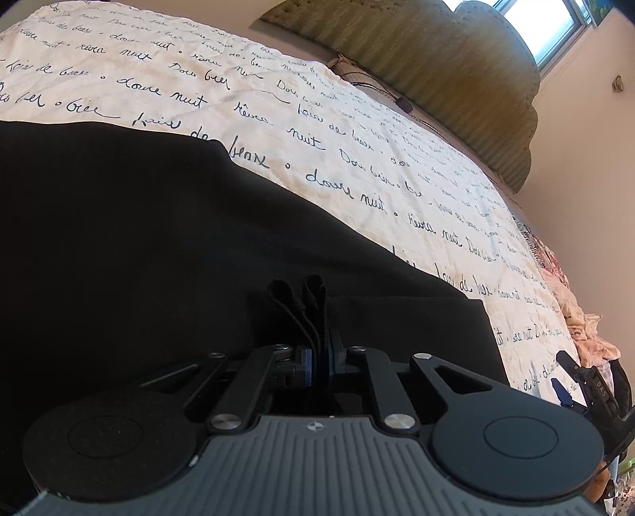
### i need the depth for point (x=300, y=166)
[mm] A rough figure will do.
243

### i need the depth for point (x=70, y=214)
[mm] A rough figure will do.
101

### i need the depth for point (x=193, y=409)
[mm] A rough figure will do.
66

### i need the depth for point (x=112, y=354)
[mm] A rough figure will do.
93

